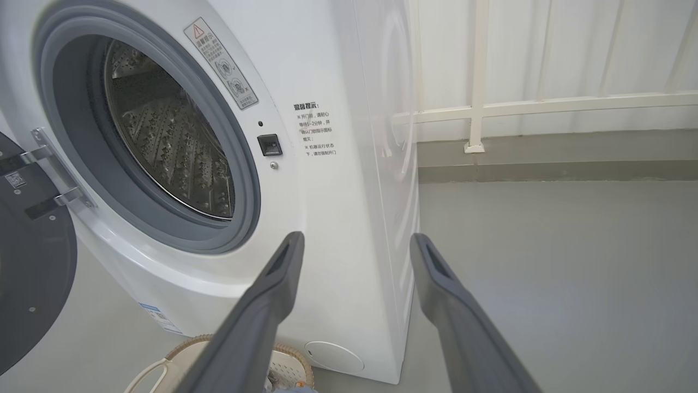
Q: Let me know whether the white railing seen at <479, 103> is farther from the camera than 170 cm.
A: nope
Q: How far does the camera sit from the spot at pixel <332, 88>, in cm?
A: around 20.3 cm
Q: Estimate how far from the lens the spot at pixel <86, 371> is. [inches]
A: around 23.8 in
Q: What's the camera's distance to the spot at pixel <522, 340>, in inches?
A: around 19.5 in
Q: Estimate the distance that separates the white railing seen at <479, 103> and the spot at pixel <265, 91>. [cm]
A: around 85.6 cm
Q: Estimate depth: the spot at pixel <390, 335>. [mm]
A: around 372 mm
